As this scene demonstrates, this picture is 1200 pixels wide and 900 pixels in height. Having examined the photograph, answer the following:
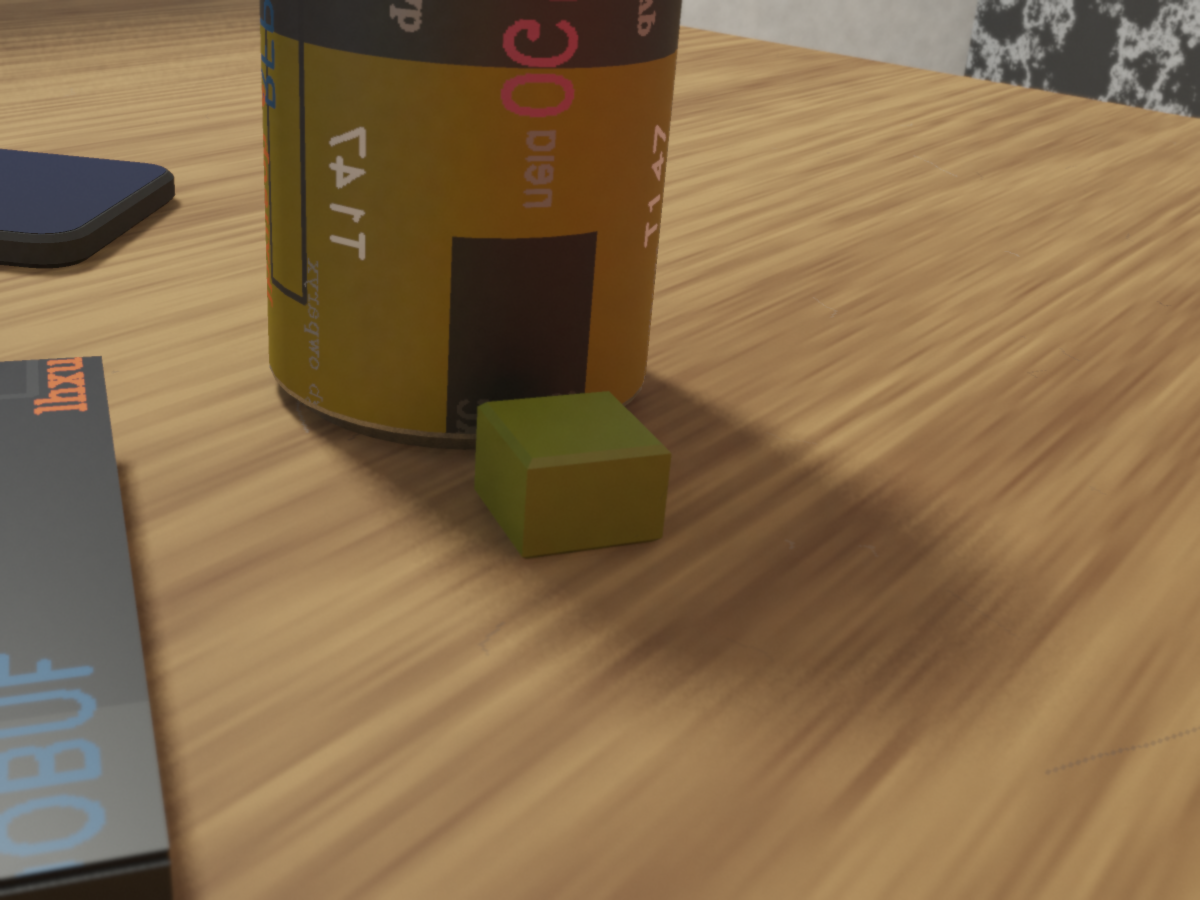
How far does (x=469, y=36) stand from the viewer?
213 millimetres

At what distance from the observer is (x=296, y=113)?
9.03 inches

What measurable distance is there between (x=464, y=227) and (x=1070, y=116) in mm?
443

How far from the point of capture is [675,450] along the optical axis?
25.5cm

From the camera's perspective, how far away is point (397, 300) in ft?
0.762

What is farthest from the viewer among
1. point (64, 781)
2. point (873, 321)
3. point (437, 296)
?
point (873, 321)

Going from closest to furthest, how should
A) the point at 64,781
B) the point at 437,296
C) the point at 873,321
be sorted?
the point at 64,781 → the point at 437,296 → the point at 873,321

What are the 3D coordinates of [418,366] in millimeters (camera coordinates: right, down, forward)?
(-31, -14, 237)

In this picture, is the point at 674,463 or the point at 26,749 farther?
the point at 674,463

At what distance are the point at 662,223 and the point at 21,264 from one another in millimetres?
169

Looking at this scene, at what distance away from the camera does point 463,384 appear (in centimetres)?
23.8

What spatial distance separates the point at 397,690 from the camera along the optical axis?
18.1 cm

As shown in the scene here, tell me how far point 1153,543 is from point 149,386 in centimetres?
18.4

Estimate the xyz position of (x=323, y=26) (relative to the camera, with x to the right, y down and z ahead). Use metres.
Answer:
(-0.044, -0.067, 0.219)

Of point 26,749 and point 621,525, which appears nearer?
point 26,749

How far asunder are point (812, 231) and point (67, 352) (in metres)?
0.211

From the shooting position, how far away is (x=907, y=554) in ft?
0.739

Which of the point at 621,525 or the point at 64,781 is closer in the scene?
the point at 64,781

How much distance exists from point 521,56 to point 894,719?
115 millimetres

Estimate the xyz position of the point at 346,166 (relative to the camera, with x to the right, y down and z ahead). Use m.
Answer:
(-0.041, -0.046, 0.226)

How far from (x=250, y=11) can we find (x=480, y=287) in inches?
20.13

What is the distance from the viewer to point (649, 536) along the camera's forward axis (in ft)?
0.722

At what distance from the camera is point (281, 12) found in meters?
0.226
